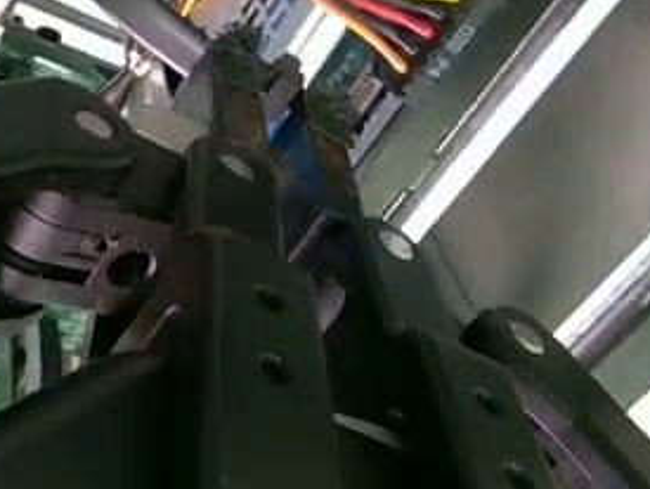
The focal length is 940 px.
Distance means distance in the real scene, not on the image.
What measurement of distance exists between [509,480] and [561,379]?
35 millimetres

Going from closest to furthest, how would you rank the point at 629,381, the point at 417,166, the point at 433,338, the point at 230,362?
the point at 230,362 → the point at 433,338 → the point at 417,166 → the point at 629,381

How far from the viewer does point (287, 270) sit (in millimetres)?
99

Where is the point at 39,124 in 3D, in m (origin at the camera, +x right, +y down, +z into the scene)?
(-0.032, -0.014, 0.103)

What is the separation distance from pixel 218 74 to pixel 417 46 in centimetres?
4.2

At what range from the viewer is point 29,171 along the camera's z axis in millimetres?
96

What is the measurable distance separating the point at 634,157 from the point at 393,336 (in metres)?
0.148

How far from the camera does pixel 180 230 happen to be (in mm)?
105

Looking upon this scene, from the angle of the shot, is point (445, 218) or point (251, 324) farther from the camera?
point (445, 218)

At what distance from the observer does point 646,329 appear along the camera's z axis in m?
0.207

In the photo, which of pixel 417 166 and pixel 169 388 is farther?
pixel 417 166

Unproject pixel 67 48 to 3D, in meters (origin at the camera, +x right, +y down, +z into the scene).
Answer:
(-0.088, -0.067, 0.311)

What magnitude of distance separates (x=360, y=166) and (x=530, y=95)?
0.114ft

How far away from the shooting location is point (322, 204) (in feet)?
0.444

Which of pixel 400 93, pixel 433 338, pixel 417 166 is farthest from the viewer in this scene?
pixel 417 166

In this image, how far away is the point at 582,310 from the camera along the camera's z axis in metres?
0.210

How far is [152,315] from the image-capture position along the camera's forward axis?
9.9 cm

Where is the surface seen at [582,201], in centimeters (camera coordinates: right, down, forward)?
(6.4, -1.1, 24.8)

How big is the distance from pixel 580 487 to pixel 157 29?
3.74 inches

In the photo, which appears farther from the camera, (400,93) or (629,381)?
(629,381)

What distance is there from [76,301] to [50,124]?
0.070ft

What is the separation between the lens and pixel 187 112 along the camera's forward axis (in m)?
0.138

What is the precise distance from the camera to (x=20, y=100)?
10.4 cm
